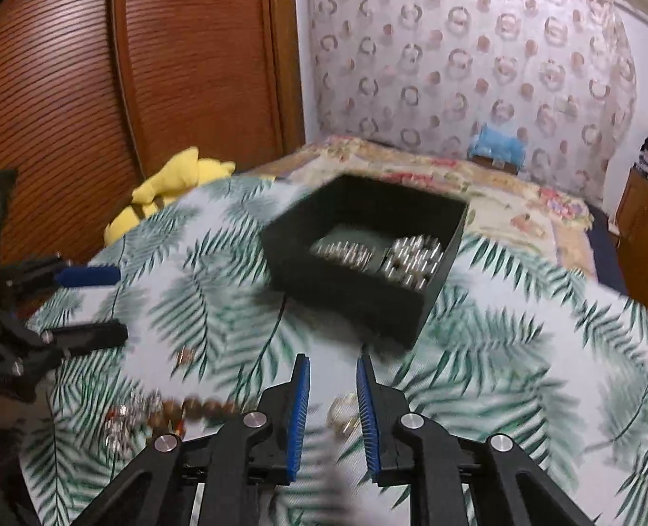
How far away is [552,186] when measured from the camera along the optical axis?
4.768 feet

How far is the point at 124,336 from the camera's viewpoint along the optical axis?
13.3 cm

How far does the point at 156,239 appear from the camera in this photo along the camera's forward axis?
33.9 cm

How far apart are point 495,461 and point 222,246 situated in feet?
1.00

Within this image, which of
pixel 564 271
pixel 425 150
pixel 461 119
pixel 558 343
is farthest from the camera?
pixel 425 150

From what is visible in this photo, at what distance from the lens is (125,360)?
0.638ft

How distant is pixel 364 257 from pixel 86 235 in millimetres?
936

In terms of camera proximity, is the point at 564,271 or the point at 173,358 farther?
the point at 564,271

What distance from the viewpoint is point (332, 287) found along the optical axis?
0.20m

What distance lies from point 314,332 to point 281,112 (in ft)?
4.50

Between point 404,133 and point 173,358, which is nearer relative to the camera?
point 173,358

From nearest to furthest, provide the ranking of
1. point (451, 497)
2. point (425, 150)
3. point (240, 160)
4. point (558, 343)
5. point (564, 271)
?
point (451, 497) < point (558, 343) < point (564, 271) < point (240, 160) < point (425, 150)

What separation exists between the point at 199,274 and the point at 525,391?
11.57 inches

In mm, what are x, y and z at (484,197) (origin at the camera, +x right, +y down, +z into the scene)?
(598, -259, 969)

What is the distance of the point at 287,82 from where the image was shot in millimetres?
1277

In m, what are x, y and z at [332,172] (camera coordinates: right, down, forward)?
(0.032, -0.373, 1.165)

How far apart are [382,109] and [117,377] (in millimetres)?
2164

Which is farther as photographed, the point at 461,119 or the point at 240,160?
the point at 461,119

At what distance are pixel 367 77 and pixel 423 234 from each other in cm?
202.1

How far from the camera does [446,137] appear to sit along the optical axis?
175.9cm

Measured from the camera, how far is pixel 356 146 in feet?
4.47

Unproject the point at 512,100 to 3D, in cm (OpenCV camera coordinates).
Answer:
(116.7, -107.6, 136.9)

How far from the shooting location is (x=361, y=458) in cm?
13.3
